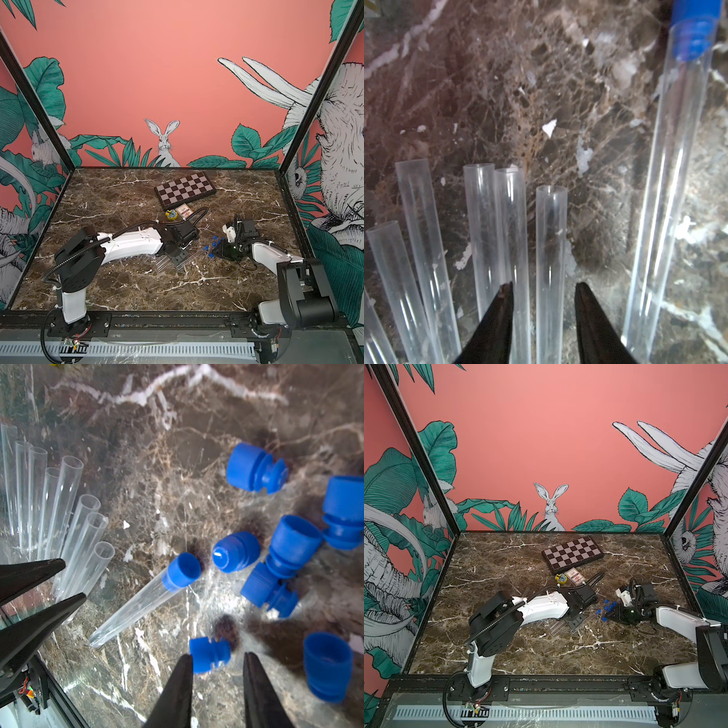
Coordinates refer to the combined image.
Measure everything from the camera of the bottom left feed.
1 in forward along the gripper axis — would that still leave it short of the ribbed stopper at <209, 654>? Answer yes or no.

No

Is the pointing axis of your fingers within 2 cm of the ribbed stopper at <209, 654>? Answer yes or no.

Yes

